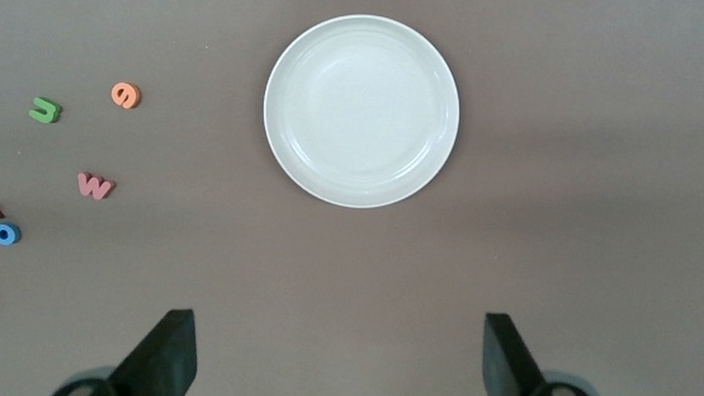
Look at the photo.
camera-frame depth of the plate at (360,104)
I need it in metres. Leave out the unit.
0.516
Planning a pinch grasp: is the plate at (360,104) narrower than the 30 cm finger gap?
yes
